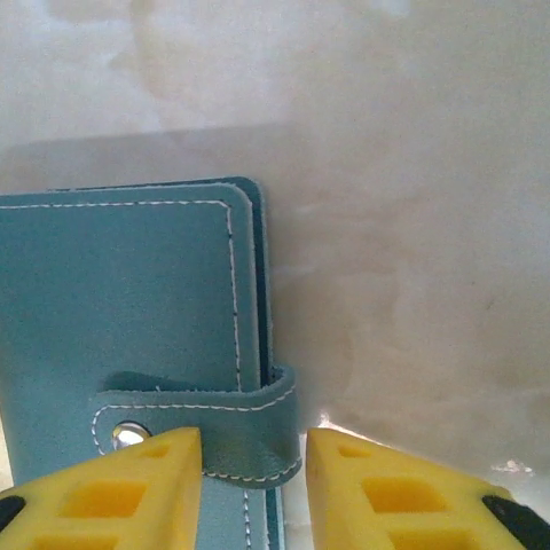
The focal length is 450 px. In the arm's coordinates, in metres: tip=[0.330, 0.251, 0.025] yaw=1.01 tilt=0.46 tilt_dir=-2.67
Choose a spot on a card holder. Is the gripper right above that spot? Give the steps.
Card holder: pixel (123, 295)
Spot straight below the gripper: (255, 450)
Offset right in the picture ≈ -0.028 m
Offset up in the picture ≈ 0.032 m
Picture right, in the arm's axes = (cos(yaw), sin(yaw)) = (cos(1.01), sin(1.01)) = (0.532, 0.847)
Picture up, in the arm's axes = (-sin(yaw), cos(yaw)) = (-0.847, 0.532)
Move = offset right × picture right + offset up × picture up = -0.028 × (0.532, 0.847) + 0.032 × (-0.847, 0.532) = (-0.042, -0.007) m
New position = tip + move = (0.330, 0.251) + (-0.042, -0.007) = (0.288, 0.244) m
Length of the move = √((-0.042)² + (-0.007)²) = 0.043 m
Lined up (within 0.02 m)? 0.043 ≥ 0.02, so no
